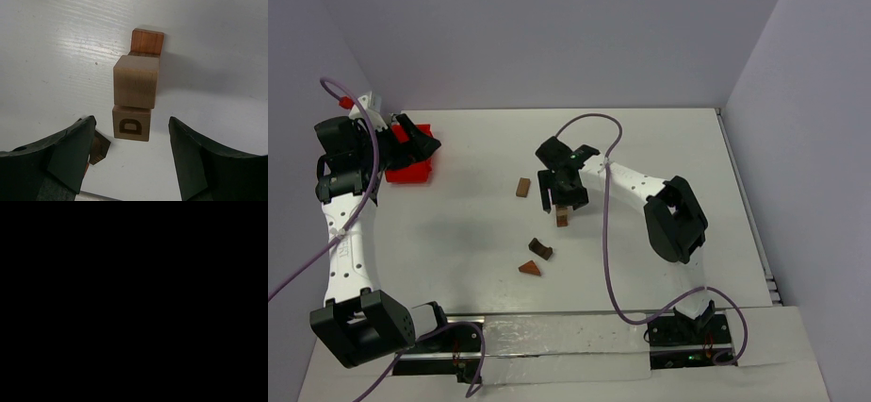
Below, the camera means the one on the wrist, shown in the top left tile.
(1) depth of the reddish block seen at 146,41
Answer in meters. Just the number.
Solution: 0.155
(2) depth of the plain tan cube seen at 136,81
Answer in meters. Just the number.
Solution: 0.111
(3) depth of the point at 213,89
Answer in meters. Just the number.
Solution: 0.186
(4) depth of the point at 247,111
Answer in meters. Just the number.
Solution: 0.195
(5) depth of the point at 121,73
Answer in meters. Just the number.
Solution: 0.110
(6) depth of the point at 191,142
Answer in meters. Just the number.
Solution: 0.088
